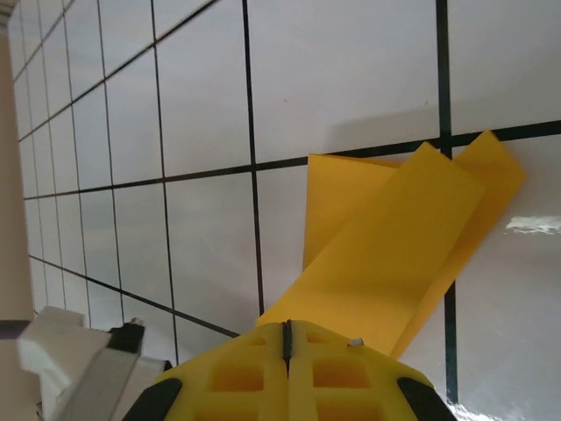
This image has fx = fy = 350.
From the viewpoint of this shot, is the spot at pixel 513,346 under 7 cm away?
No.
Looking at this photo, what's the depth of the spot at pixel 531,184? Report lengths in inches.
4 in.
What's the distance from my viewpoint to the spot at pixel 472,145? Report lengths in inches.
That's 4 in.
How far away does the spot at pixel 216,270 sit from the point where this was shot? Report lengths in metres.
The depth is 0.22 m.
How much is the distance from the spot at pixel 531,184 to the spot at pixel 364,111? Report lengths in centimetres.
I'd say 6 cm.
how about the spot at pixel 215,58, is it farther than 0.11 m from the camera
Yes.
